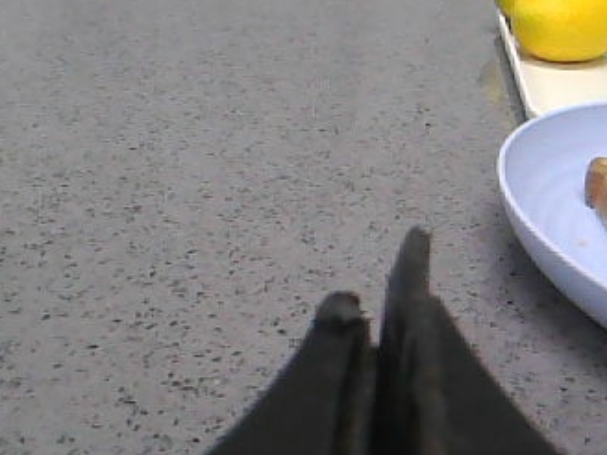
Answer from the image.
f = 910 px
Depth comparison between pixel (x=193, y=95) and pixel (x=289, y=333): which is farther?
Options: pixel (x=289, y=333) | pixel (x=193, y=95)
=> pixel (x=193, y=95)
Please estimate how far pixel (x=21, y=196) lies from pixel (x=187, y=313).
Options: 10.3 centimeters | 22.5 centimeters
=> 10.3 centimeters
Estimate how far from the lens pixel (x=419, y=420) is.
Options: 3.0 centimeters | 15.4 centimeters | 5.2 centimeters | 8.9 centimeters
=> 8.9 centimeters
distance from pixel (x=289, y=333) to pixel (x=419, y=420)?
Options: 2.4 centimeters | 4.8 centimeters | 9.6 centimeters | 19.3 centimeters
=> 19.3 centimeters
